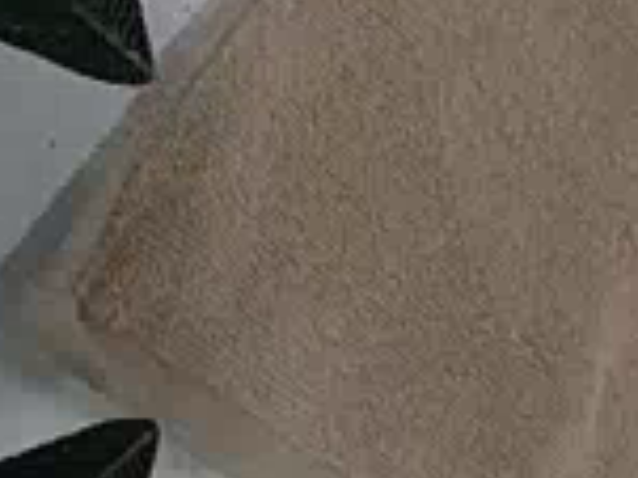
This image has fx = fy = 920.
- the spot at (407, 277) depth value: 24 centimetres
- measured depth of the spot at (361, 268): 23 centimetres
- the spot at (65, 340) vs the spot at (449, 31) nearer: The spot at (65, 340)
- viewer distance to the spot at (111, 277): 21 centimetres
